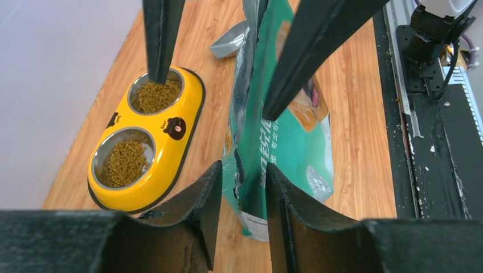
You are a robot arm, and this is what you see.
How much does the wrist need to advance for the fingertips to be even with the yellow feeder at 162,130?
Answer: 25.3 cm.
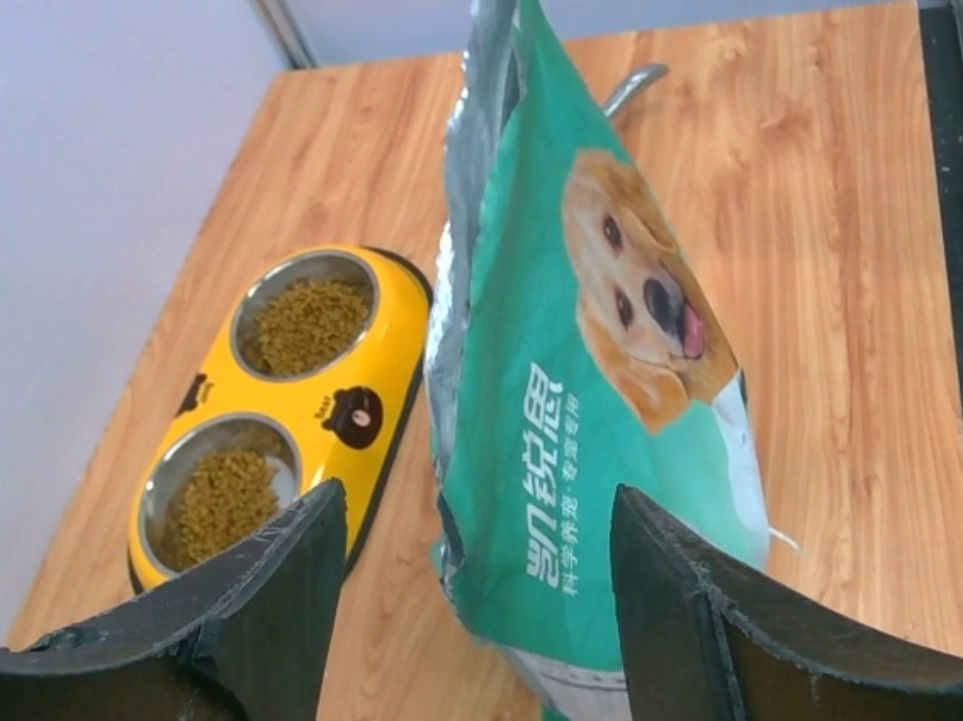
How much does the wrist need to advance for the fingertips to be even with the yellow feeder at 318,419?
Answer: 27.2 cm.
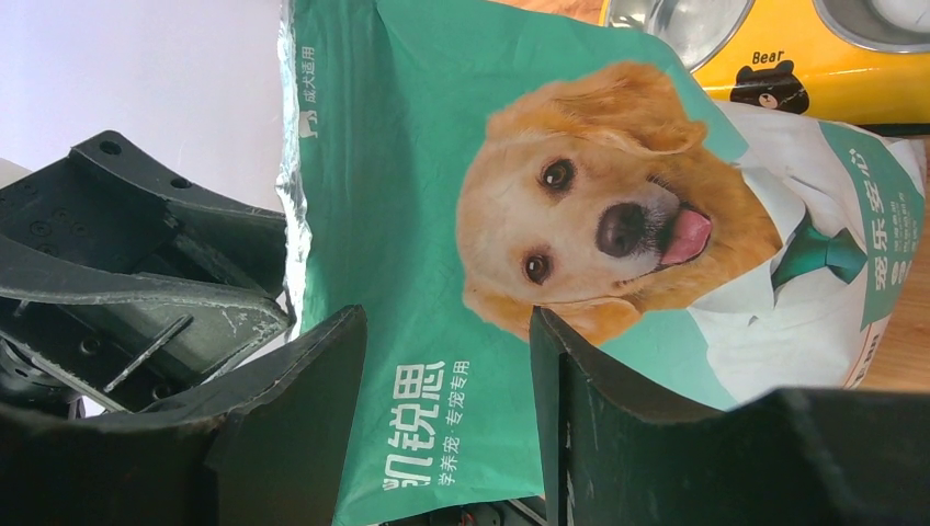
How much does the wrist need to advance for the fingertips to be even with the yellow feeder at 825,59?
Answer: 21.0 cm.
